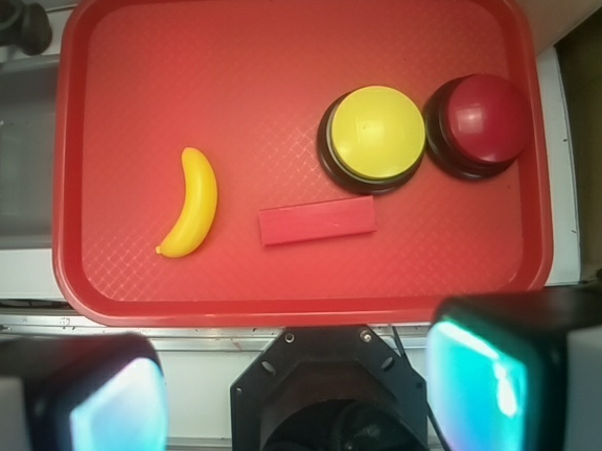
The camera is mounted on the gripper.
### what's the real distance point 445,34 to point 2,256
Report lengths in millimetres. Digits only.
449

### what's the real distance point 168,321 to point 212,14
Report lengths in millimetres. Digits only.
265

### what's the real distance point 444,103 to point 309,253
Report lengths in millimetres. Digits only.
160

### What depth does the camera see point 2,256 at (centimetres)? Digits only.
28.9

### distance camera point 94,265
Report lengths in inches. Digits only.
11.0

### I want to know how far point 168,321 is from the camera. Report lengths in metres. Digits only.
0.266

